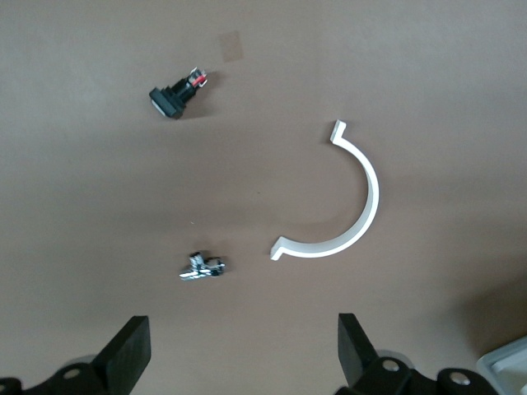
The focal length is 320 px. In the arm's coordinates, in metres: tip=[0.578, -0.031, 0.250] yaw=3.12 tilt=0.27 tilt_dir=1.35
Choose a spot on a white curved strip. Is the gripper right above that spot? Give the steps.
White curved strip: pixel (284, 246)
Spot straight below the gripper: (268, 180)
Offset right in the picture ≈ 0.020 m
Offset up in the picture ≈ -0.086 m
Picture right, in the arm's axes = (cos(yaw), sin(yaw)) = (cos(3.12), sin(3.12)) = (-1.000, 0.022)
Picture up, in the arm's axes = (-sin(yaw), cos(yaw)) = (-0.022, -1.000)
Move = offset right × picture right + offset up × picture up = 0.020 × (-1.000, 0.022) + (-0.086) × (-0.022, -1.000) = (-0.018, 0.086) m
New position = tip + move = (0.578, -0.031) + (-0.018, 0.086) = (0.560, 0.055) m
Distance to move = √((-0.018)² + 0.086²) = 0.088 m
Lined up (within 0.02 m)? 0.088 ≥ 0.02, so no
